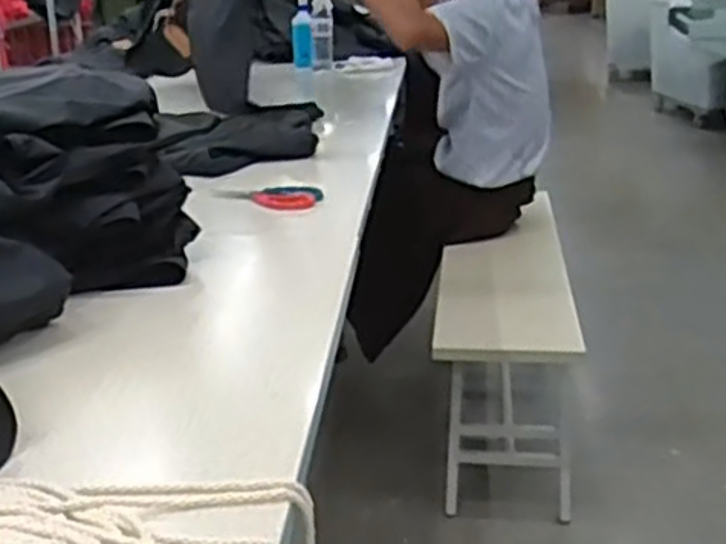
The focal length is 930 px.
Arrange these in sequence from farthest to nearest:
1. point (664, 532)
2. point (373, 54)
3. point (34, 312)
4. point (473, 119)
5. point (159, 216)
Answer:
point (373, 54), point (473, 119), point (664, 532), point (159, 216), point (34, 312)

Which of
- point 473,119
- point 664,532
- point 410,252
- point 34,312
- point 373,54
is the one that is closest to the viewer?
point 34,312

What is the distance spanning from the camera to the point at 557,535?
1902mm

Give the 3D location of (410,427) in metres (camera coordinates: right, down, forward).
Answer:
(0.112, 0.368, 2.220)

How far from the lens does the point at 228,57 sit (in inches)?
76.30

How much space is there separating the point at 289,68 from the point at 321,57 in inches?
7.06

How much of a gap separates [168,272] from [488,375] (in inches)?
55.34

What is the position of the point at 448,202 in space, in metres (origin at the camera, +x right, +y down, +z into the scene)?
(0.205, -0.167, 2.246)

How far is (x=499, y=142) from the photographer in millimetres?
2133

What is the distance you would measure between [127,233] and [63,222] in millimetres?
77

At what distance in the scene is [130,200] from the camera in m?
1.11

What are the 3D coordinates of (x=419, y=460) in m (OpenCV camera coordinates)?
(0.128, 0.427, 2.116)

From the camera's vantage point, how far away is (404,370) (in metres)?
2.32

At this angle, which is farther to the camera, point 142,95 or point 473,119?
point 473,119

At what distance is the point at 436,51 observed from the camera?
196.1 centimetres

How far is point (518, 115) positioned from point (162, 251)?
3.973ft

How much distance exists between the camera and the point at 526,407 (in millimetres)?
2526

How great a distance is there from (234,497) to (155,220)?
519 mm

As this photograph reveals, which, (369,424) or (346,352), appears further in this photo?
(346,352)

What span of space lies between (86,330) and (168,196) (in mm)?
226

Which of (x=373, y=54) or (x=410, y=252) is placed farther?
(x=373, y=54)

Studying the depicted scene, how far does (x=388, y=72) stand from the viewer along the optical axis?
8.933 feet

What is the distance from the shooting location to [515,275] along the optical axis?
2.00 m
